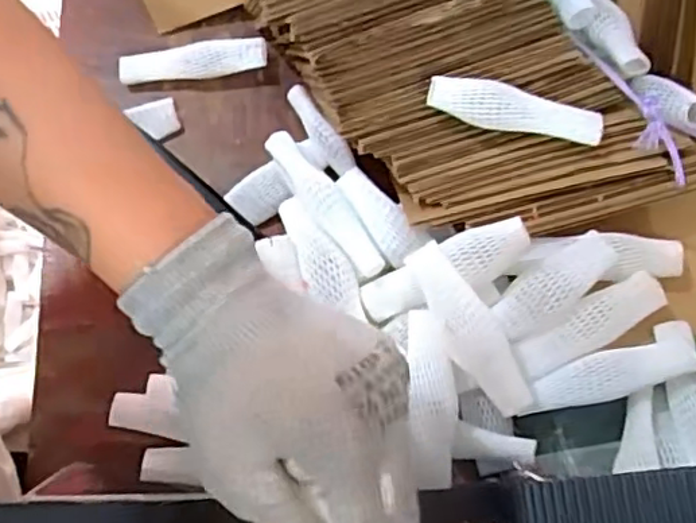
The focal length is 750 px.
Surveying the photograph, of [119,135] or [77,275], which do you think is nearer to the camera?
[119,135]

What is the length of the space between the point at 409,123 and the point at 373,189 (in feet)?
0.13

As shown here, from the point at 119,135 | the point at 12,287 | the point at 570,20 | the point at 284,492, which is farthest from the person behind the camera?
the point at 12,287

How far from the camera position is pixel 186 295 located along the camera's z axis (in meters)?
0.27

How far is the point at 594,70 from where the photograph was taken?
16.27 inches

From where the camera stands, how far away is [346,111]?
407 mm

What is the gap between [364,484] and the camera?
0.807 ft

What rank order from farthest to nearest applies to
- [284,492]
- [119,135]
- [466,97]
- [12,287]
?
[12,287]
[466,97]
[119,135]
[284,492]

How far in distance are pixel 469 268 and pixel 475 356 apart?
0.142 ft

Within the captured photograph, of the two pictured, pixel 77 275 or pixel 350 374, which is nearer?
pixel 350 374

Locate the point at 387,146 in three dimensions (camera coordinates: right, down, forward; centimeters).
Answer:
(2.1, -6.1, 40.3)

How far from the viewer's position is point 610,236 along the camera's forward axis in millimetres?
394

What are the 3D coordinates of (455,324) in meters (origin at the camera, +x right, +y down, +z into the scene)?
(0.052, 0.030, 0.362)

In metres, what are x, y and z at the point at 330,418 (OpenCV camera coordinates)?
(-0.006, 0.051, 0.245)

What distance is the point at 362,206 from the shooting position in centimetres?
40.8

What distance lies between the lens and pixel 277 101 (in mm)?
473

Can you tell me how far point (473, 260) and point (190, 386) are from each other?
0.536 ft

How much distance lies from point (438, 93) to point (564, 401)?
169mm

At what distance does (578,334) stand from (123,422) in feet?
0.79

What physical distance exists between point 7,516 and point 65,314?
0.14 meters

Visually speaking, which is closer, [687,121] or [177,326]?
[177,326]

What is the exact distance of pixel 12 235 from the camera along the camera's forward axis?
124.1 centimetres

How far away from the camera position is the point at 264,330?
0.27 metres
